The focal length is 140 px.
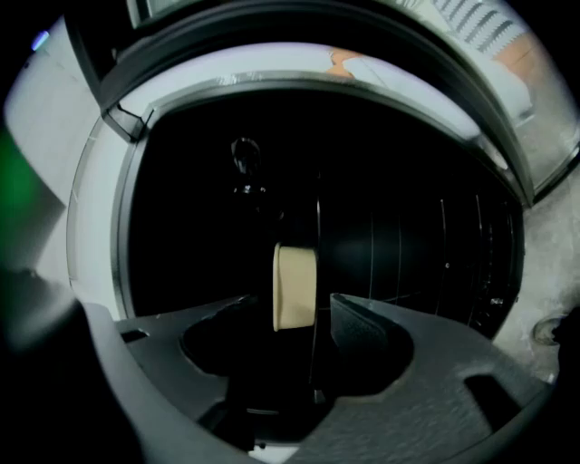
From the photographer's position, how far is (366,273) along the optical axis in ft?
1.075

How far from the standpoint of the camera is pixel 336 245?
32.7 cm

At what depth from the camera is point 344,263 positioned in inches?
12.90

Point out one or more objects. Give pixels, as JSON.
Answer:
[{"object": "small cream container", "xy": [294, 287]}]
